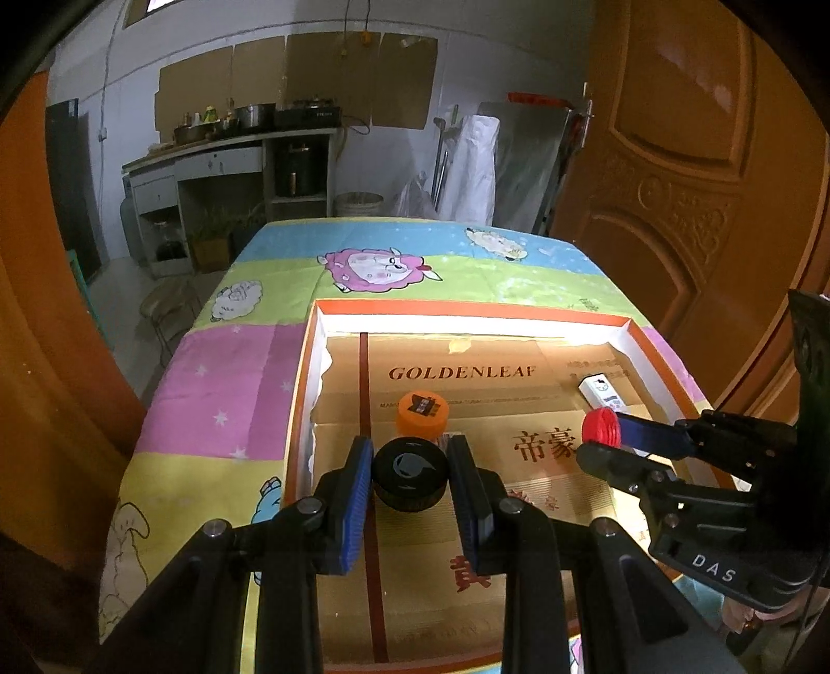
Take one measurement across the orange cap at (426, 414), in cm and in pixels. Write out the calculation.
True span ≈ 2.9 cm
Edge pixels: (397, 410), (447, 418)
Span in the image = sqrt((447 - 397)^2 + (418 - 410)^2) = 51 px
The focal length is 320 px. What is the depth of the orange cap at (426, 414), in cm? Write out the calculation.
Distance from the camera = focal length * true span / span in the image = 320 * 2.9 / 51 = 18.2 cm
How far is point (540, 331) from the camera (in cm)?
26.6
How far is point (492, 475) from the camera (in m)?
0.09
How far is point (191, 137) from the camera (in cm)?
99.6
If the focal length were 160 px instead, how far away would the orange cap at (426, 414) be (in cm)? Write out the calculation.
Distance from the camera = focal length * true span / span in the image = 160 * 2.9 / 51 = 9.1 cm
